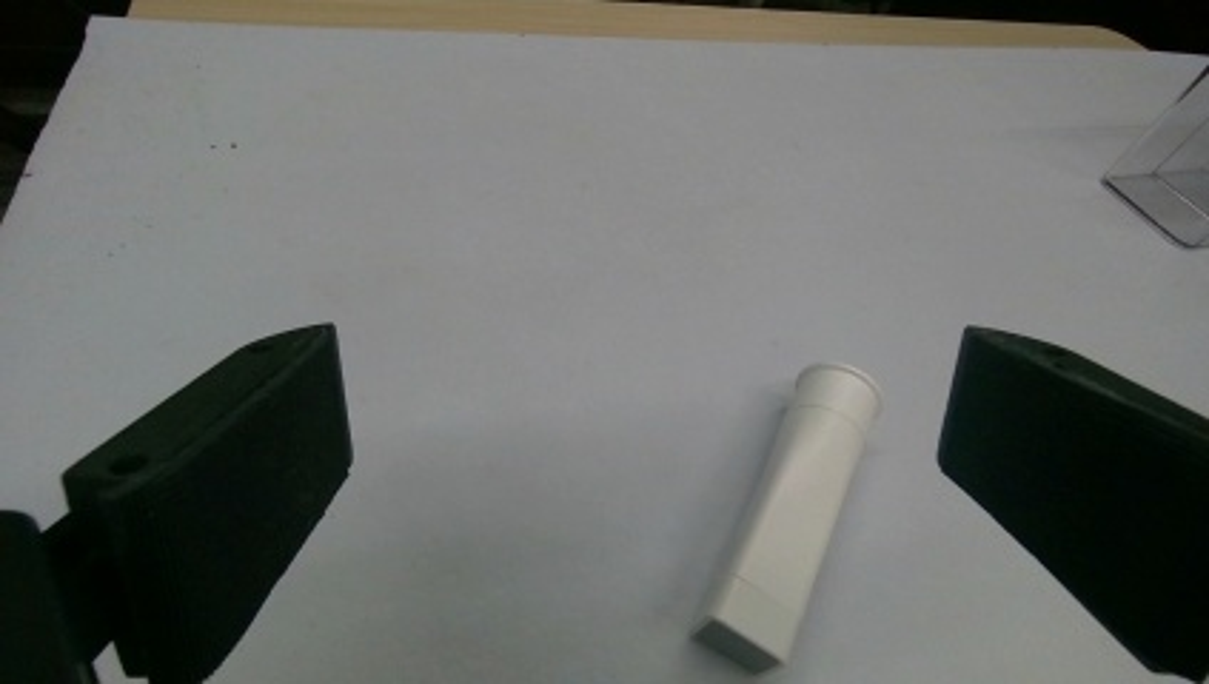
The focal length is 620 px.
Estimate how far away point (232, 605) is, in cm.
6.4
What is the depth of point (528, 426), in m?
0.187
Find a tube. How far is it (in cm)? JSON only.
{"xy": [796, 514], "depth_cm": 15.8}
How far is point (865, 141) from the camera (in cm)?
32.5
